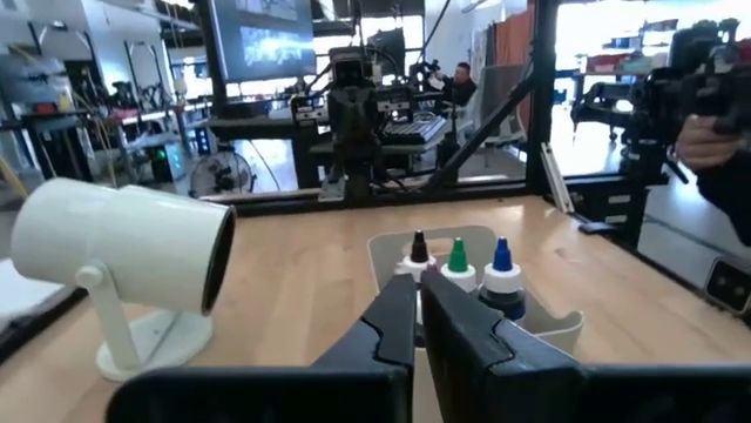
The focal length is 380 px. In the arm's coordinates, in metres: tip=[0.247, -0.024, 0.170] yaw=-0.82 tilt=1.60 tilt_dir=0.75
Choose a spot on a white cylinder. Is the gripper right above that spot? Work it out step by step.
White cylinder: pixel (129, 254)
Going straight down, the gripper lands: below the image
Offset right in the image ≈ -0.214 m
Offset up in the image ≈ 0.182 m
Image right, in the arm's axes = (cos(yaw), sin(yaw)) = (cos(-0.82), sin(-0.82)) = (0.682, -0.731)
Image up, in the arm's axes = (-sin(yaw), cos(yaw)) = (0.731, 0.682)
Move = offset right × image right + offset up × image up = -0.214 × (0.682, -0.731) + 0.182 × (0.731, 0.682) = (-0.013, 0.281) m
Goal = tip + move = (0.247, -0.024) + (-0.013, 0.281) = (0.234, 0.257) m
Distance to move = √((-0.013)² + 0.281²) = 0.281 m
Lined up (within 0.02 m)? 0.281 ≥ 0.02, so no
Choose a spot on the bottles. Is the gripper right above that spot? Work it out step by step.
Bottles: pixel (457, 264)
Going straight down, the gripper lands: below the image
Offset right in the image ≈ 0.047 m
Offset up in the image ≈ 0.172 m
Image right, in the arm's axes = (cos(yaw), sin(yaw)) = (cos(-0.82), sin(-0.82)) = (0.682, -0.731)
Image up, in the arm's axes = (-sin(yaw), cos(yaw)) = (0.731, 0.682)
Move = offset right × image right + offset up × image up = 0.047 × (0.682, -0.731) + 0.172 × (0.731, 0.682) = (0.158, 0.083) m
Goal = tip + move = (0.247, -0.024) + (0.158, 0.083) = (0.405, 0.059) m
Distance to move = √(0.158² + 0.083²) = 0.178 m
Lined up (within 0.02 m)? 0.178 ≥ 0.02, so no
